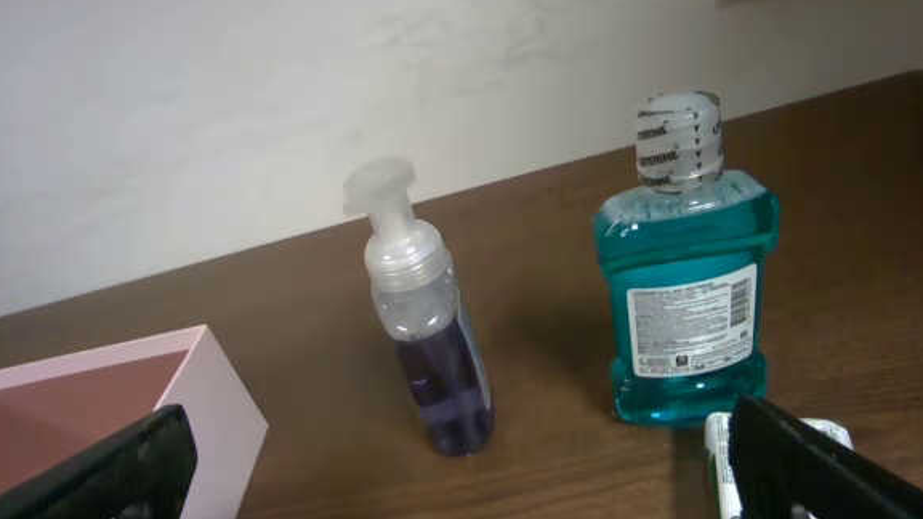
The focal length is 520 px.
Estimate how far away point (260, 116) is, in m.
0.572
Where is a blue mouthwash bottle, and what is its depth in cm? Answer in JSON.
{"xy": [686, 229], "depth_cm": 21.6}
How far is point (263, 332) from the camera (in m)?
0.466
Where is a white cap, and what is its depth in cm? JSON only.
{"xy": [678, 124], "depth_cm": 19.6}
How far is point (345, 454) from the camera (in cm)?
32.1
